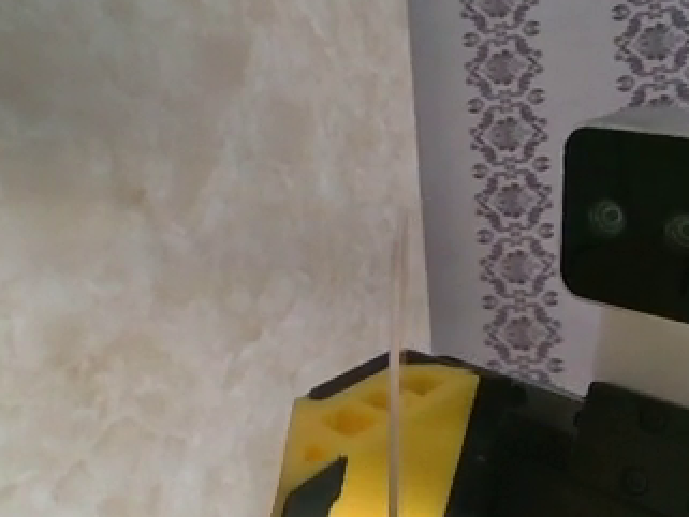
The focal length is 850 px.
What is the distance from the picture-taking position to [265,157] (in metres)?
0.508

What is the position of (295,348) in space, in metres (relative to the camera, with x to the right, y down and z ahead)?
(-0.030, 0.056, 0.521)

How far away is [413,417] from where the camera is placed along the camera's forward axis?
0.176 metres

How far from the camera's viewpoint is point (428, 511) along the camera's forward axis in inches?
7.31

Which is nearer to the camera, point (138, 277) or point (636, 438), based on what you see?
point (636, 438)

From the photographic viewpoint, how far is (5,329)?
0.323 meters

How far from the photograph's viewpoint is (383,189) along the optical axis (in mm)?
669

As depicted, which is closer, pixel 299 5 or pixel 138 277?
pixel 138 277

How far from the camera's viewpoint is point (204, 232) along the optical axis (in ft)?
1.461

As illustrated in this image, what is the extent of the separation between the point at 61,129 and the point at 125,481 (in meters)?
0.154

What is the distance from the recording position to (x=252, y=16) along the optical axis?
0.509m

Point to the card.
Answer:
[396, 438]

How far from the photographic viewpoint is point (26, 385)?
329 mm

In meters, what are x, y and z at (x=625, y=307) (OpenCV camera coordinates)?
(0.061, 0.011, 0.180)

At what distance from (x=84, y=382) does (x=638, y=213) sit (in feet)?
0.847

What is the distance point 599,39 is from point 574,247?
23.26 inches

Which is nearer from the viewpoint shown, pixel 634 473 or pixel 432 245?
pixel 634 473

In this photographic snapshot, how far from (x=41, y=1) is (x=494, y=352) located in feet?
1.673
